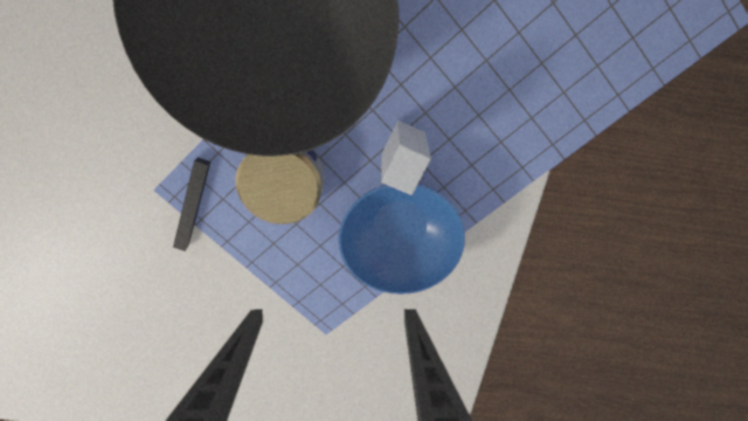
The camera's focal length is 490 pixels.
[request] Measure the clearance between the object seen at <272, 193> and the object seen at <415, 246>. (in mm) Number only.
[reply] 29
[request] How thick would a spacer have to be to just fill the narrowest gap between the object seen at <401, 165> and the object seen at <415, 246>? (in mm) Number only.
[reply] 4
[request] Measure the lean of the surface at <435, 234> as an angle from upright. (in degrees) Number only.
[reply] 53
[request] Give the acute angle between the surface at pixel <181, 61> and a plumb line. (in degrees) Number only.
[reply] 42
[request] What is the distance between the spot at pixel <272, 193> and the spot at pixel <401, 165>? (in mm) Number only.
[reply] 139
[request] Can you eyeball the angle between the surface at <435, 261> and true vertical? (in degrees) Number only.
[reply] 43
